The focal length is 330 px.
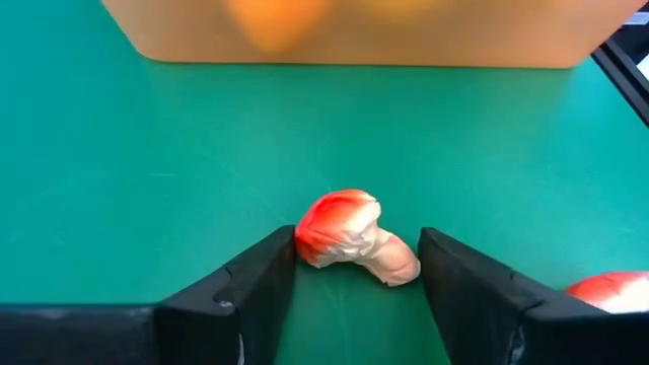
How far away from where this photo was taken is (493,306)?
2.61 inches

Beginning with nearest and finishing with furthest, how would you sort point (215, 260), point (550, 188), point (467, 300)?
1. point (467, 300)
2. point (215, 260)
3. point (550, 188)

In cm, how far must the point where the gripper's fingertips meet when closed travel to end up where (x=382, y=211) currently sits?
1.8

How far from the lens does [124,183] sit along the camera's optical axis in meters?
0.123

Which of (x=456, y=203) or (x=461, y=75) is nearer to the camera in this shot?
(x=456, y=203)

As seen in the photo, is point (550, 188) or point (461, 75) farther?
point (461, 75)

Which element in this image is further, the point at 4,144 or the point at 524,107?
the point at 524,107

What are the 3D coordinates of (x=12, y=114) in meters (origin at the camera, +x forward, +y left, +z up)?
(0.139, 0.135, 0.031)

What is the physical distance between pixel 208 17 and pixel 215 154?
0.196 feet

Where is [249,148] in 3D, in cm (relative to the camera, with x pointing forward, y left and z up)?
(13.4, 3.2, 1.5)

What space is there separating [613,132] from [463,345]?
0.136 m

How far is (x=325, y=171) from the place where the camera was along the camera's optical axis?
13.0cm

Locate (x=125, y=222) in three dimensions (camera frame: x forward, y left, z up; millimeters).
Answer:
(114, 71, -13)

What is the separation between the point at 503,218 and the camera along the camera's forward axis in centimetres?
12.1

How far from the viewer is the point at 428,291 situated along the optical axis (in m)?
0.096

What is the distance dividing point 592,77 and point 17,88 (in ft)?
0.916

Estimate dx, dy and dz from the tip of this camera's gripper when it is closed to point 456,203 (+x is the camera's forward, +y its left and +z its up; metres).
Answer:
(0.015, -0.039, 0.013)

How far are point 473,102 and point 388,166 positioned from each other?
5.9cm

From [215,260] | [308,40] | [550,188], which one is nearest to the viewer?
[215,260]

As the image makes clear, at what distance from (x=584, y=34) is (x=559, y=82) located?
2.3 cm

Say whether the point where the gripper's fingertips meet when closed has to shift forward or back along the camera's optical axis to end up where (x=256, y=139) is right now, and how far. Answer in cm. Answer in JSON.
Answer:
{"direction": "forward", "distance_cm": 2.7}

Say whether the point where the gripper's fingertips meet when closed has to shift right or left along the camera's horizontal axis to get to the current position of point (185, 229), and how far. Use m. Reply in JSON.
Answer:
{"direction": "left", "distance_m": 0.059}

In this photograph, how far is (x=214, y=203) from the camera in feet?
0.392

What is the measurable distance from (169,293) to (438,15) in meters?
0.152

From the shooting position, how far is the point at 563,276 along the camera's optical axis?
0.110 meters

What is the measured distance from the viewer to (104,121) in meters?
0.139

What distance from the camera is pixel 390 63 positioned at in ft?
0.541
